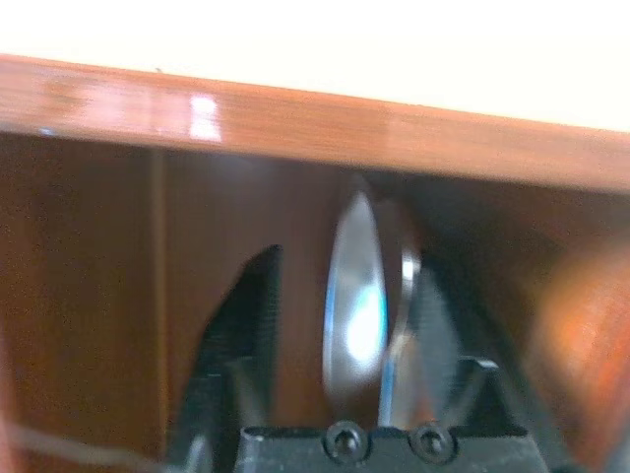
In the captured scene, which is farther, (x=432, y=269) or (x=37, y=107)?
(x=432, y=269)

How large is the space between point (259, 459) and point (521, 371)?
5.0cm

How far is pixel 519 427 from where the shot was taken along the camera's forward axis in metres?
0.062

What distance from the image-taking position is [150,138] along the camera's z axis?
0.217 feet

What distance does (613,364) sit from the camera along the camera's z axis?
0.282 ft

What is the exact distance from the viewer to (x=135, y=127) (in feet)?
0.211

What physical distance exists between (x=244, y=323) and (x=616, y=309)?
3.36 inches

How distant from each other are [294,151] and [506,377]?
0.057m

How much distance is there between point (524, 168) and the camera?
0.074 m

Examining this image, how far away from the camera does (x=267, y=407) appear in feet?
0.240

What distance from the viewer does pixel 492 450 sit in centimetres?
5.9

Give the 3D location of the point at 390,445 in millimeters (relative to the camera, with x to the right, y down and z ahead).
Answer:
(13, 33, 61)

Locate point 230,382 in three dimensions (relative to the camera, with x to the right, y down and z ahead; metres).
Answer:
(-0.014, 0.026, 0.068)

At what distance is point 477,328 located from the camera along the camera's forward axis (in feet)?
0.259

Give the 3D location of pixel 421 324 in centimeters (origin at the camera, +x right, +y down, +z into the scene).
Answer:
(2.7, 2.1, 9.3)

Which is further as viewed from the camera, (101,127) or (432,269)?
(432,269)

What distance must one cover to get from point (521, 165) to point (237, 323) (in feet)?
0.208

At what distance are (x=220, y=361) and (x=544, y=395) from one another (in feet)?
0.266

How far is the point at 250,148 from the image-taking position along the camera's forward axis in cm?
6.9
